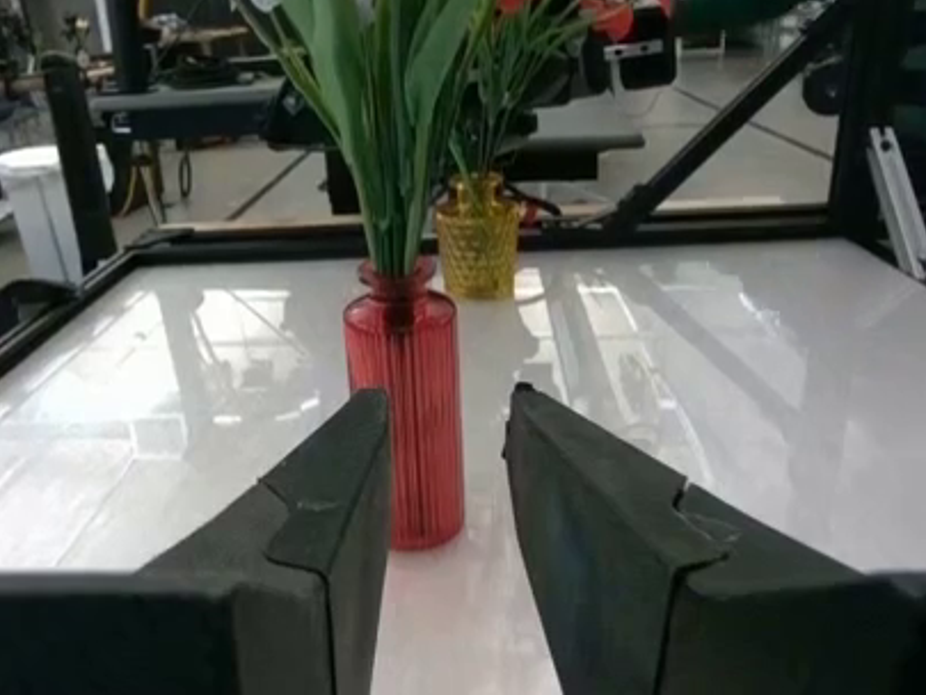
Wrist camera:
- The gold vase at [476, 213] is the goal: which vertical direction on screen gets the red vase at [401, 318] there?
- up
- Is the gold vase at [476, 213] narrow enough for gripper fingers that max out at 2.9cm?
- no
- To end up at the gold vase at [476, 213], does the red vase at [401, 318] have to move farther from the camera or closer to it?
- farther
